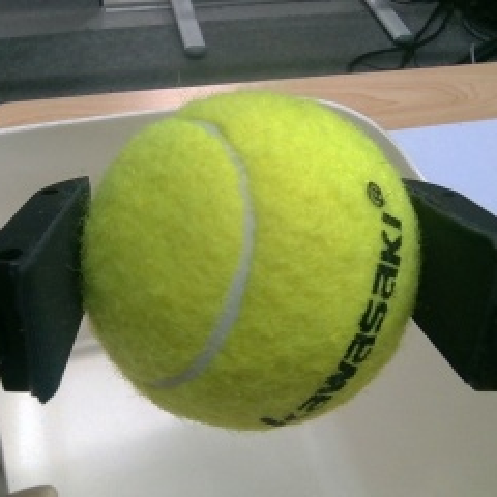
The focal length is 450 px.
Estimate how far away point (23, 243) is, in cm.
7.6
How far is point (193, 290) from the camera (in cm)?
6.0
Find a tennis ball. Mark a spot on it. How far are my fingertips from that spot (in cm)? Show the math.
Where the fingertips would meet: pixel (232, 229), depth ≈ 10.8 cm
Tennis ball: pixel (251, 255), depth ≈ 5.9 cm
Ahead = object depth − fingertip depth = 5.9 − 10.8 = -4.9 cm
Right of the fingertips ≈ 0.0 cm
Down from the fingertips ≈ 0.6 cm
Total distance = √(ahead² + right² + down²) = √((-4.9)² + 0.0² + 0.6²) = 4.9 cm
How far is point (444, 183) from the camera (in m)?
0.352
